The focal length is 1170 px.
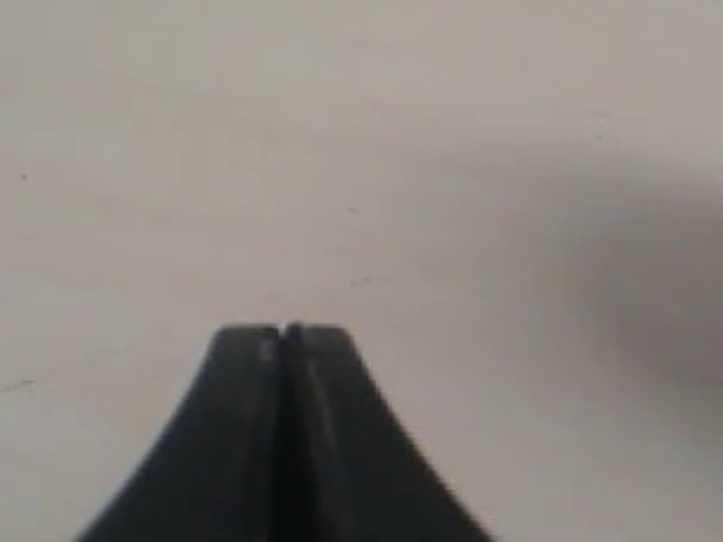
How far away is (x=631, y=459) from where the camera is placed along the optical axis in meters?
0.35

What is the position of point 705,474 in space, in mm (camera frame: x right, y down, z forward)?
(96, 55, 350)

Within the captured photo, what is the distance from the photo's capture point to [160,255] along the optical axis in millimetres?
374

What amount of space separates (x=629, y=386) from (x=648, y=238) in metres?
0.07

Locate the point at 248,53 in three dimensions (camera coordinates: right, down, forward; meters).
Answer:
(-0.045, -0.088, 0.466)

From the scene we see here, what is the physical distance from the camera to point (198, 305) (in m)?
0.36

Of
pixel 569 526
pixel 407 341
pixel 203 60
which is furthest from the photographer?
pixel 203 60

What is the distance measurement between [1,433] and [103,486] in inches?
1.26

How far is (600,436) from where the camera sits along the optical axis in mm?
353

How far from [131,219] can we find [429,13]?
19.4cm

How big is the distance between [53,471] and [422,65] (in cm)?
24.2

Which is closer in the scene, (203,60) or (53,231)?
(53,231)

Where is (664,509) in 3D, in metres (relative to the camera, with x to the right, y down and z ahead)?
(0.081, 0.063, 0.339)

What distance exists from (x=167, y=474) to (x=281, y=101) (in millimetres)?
367

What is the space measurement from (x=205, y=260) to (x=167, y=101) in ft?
0.29

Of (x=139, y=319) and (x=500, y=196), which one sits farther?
(x=500, y=196)

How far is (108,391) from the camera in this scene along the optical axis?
1.091 ft

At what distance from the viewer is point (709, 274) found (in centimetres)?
41.5

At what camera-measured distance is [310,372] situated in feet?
0.35

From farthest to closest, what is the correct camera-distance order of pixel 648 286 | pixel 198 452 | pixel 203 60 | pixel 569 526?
1. pixel 203 60
2. pixel 648 286
3. pixel 569 526
4. pixel 198 452

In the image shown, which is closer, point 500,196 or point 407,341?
point 407,341

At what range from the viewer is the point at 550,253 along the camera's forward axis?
0.41 meters

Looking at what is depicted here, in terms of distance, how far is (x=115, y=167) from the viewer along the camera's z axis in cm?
40.1
